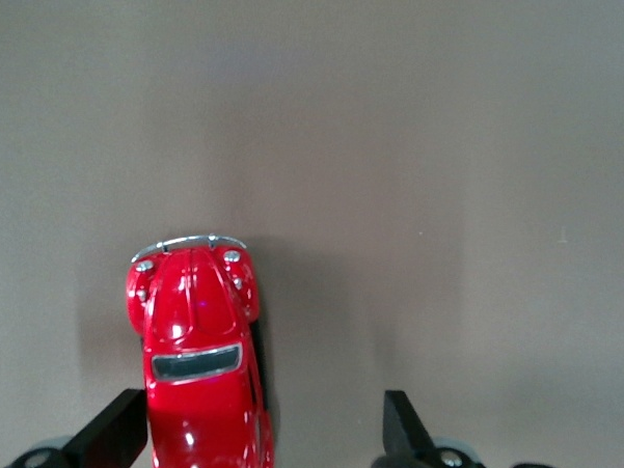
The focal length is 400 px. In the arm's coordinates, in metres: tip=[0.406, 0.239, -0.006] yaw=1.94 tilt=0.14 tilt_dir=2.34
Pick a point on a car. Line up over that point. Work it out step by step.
Car: at (205, 369)
Spot straight below the gripper: (267, 396)
Error right in the picture ~ -0.022 m
Error up in the picture ~ 0.023 m
Picture right, in the arm's axes = (cos(yaw), sin(yaw)) = (cos(1.94), sin(1.94)) = (-0.361, 0.933)
Picture up, in the arm's axes = (-sin(yaw), cos(yaw)) = (-0.933, -0.361)
Move = error right * picture right + error up * picture up = -0.022 * (-0.361, 0.933) + 0.023 * (-0.933, -0.361) = (-0.014, -0.029) m
New position = tip + move = (0.406, 0.239) + (-0.014, -0.029) = (0.392, 0.210) m
Length of the move = sqrt((-0.014)**2 + (-0.029)**2) = 0.032 m
Lined up to begin with (within 0.02 m)? 0.032 >= 0.02, so no
